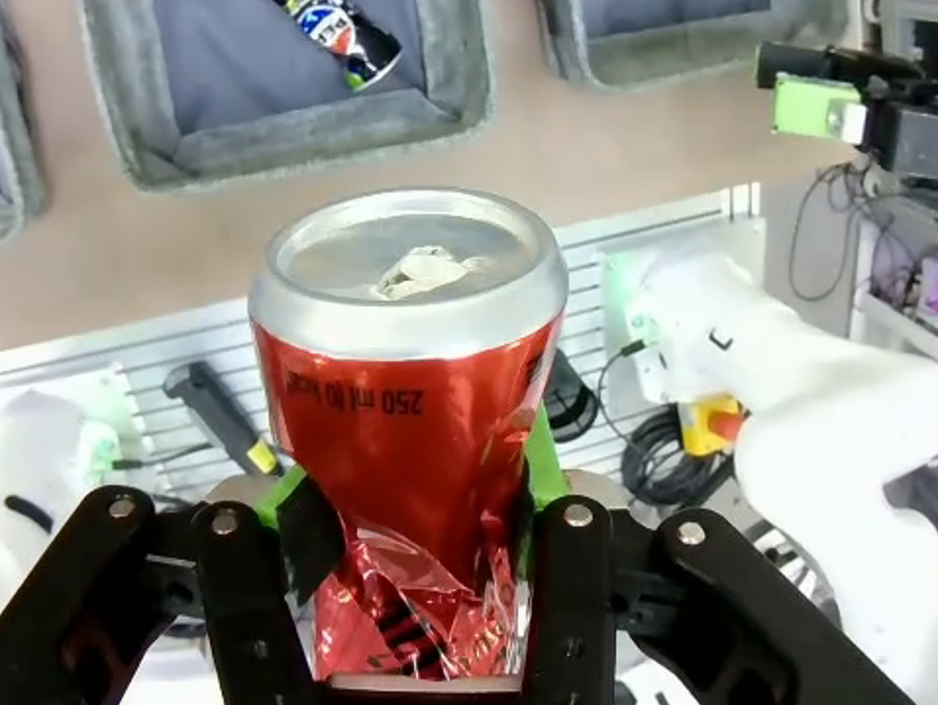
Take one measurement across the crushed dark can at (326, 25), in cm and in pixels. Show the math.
Real size ~ 4.0 cm
Endpoints: (312, 39), (352, 3)
Apparent size = sqrt((352 - 312)**2 + (39 - 3)**2) = 54 px
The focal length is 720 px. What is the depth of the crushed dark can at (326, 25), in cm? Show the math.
Distance = focal length * real size / apparent size = 720 * 4.0 / 54 = 53.3 cm
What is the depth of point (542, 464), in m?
0.119
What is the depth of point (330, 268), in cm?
10.9
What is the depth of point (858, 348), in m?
0.589
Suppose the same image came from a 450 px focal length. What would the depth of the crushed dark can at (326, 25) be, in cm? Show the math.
Distance = focal length * real size / apparent size = 450 * 4.0 / 54 = 33.3 cm
